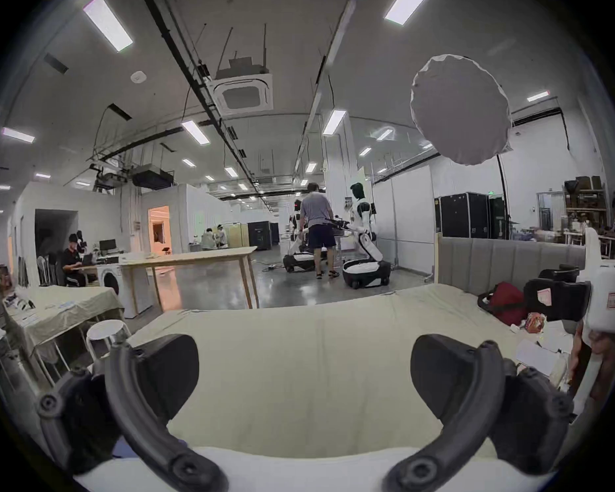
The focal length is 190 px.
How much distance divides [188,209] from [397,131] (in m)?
8.898

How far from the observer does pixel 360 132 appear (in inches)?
261.48

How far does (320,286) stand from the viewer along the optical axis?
9.607 ft

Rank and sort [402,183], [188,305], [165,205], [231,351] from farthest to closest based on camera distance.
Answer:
[165,205], [402,183], [188,305], [231,351]

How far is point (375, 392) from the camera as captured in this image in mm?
406

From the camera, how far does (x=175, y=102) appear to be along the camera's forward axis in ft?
10.295

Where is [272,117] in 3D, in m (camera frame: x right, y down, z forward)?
(-1.204, -4.395, 5.382)

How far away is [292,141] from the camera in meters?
7.112

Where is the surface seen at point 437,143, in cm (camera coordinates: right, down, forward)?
(104.0, -81.8, 111.3)

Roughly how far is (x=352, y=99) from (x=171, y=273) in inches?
304.21

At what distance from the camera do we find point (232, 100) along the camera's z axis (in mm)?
2405

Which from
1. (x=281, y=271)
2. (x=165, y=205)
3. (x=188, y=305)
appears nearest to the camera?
(x=188, y=305)

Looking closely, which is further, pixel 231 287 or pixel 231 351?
pixel 231 287

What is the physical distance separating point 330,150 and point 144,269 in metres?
6.087

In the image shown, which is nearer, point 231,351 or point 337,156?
point 231,351

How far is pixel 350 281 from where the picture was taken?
266.8cm

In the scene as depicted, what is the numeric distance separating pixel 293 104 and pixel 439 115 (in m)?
5.287

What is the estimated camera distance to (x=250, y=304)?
188.9cm

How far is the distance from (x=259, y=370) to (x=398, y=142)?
30.814 feet

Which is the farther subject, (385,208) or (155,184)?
(155,184)

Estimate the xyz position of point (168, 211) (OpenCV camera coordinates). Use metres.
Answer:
(-5.246, -1.304, 5.750)

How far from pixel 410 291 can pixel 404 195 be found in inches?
96.78

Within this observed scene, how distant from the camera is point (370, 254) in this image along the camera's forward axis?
2747 mm
